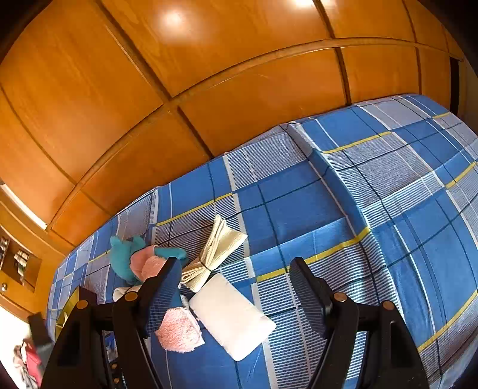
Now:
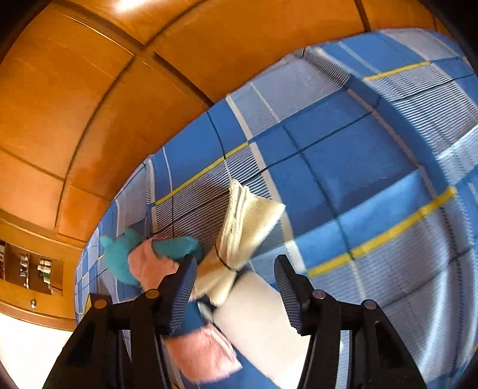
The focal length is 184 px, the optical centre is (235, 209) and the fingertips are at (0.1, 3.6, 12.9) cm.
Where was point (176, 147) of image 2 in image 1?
[179, 186]
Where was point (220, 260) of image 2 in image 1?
[201, 262]
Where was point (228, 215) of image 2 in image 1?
[210, 235]
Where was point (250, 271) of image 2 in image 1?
[219, 274]
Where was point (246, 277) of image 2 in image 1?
[216, 276]
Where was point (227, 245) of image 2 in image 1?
[207, 253]
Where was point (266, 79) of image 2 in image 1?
[254, 146]
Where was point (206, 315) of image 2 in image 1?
[184, 302]
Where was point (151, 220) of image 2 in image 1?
[151, 236]
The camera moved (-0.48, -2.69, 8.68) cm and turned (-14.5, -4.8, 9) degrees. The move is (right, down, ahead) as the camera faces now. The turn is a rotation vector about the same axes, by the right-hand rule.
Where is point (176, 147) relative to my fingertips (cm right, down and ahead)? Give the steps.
Same point in image 1: (179, 186)
Lens distortion: too large to triangulate
Depth ≈ 26.7 cm
Right of the camera ≈ -9.2 cm
Down from the camera ≈ -9.7 cm
From the fingertips = (right, down, depth) − fingertips = (-9.2, -9.7, 26.7) − (0.1, 3.6, 12.9) = (-9.3, -13.3, 13.8) cm
Between the fingers? no
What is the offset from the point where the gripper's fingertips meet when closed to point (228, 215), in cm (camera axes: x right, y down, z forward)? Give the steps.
Same point in image 1: (210, 235)
Lens distortion: small
Corrected for the turn = (210, 235) rotated by (14.5, 4.8, -9) degrees = (226, 191)
Shift in y = 191 − 215 = -24 px
Pixels from centre = 191 − 209 = -18 px
Depth = (focal length × move down − pixels from centre × move ahead) ÷ shift = (184 × (-2.69) − (-18) × 8.68) ÷ (-24) = (-494.96 − (-156.24)) ÷ (-24) = -338.72 ÷ (-24) = 14.1 cm
Right of the camera = (x − centre x) × depth ÷ focal length = (228 − 235) × 14.1 ÷ 184 = -0.5 cm
Down from the camera = (y − centre y) × depth ÷ focal length = (215 − 209) × 14.1 ÷ 184 = 0.5 cm
From the fingertips = (right, down, depth) − fingertips = (-0.5, 0.5, 14.1) − (0.1, 3.6, 12.9) = (-0.6, -3.1, 1.2) cm
Between the fingers? no
